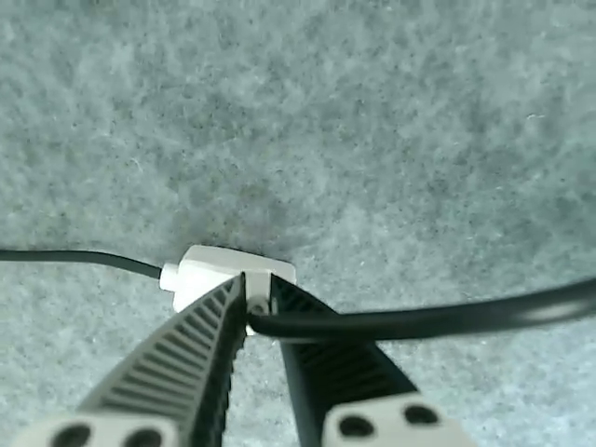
Could you tell me how far apart pixel (585, 85) and pixel (47, 281) really are?
217 millimeters
Which is farther out, pixel (47, 281) or pixel (533, 412)?
pixel (533, 412)
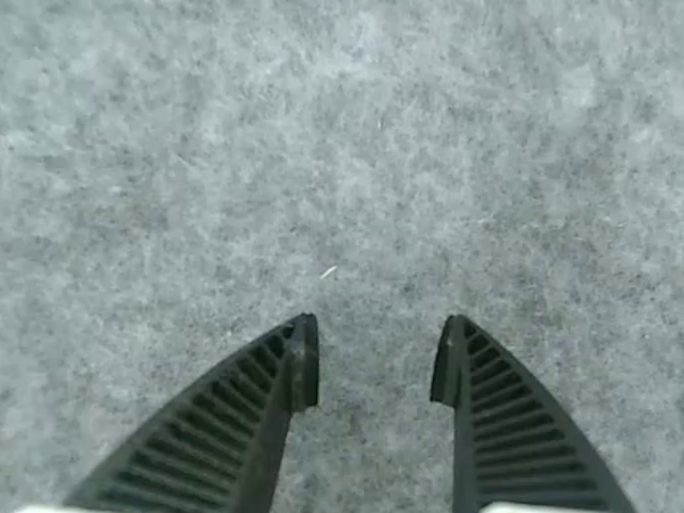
Could you tell me how far apart pixel (437, 297) and pixel (251, 461) really are?
66 millimeters
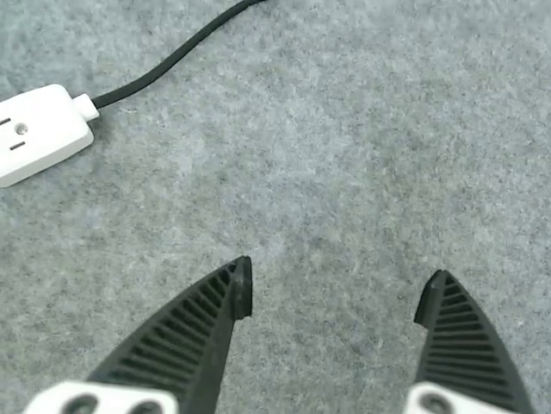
Could you tell me how far apart pixel (262, 91) and pixel (211, 324) really are?
154 millimeters
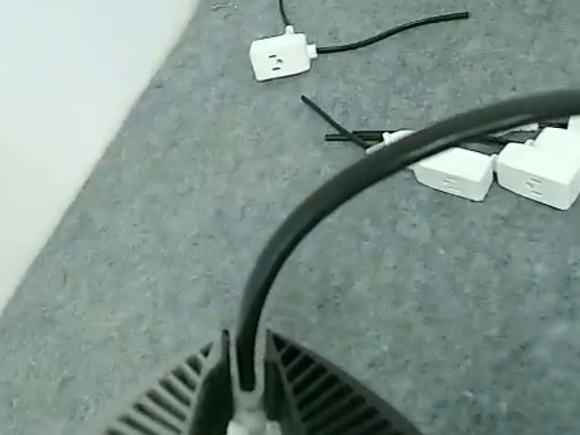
Could you tell me how far apart pixel (95, 279) and pixel (318, 314) really are?
134 millimeters
